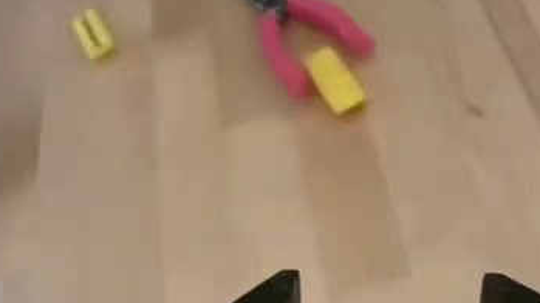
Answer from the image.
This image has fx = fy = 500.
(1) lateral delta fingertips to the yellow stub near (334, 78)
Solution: Left by 1.6 centimeters.
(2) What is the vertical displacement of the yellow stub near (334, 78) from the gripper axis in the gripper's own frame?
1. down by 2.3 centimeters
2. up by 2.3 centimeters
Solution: 2.
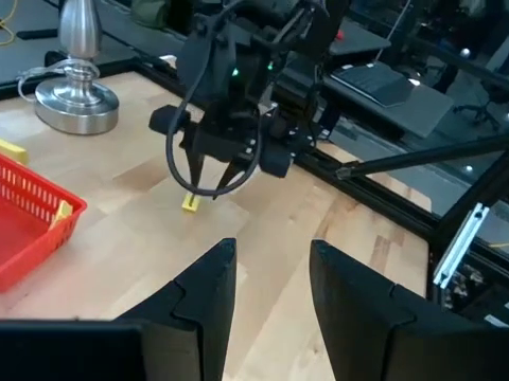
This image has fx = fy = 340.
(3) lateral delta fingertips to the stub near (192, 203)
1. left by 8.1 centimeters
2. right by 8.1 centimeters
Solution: 1.
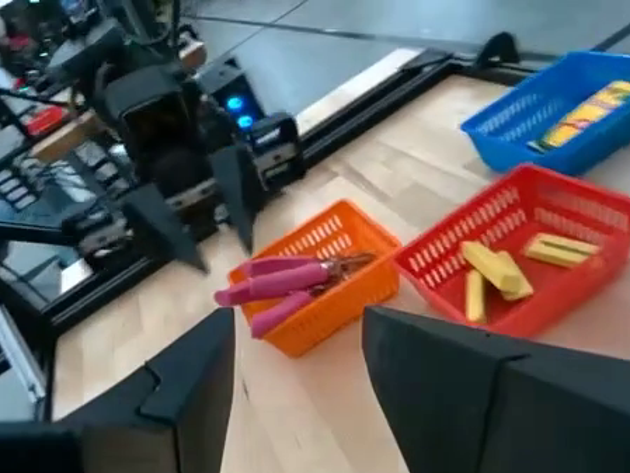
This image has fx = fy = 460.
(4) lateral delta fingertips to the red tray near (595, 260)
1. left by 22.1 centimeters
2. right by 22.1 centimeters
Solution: 2.
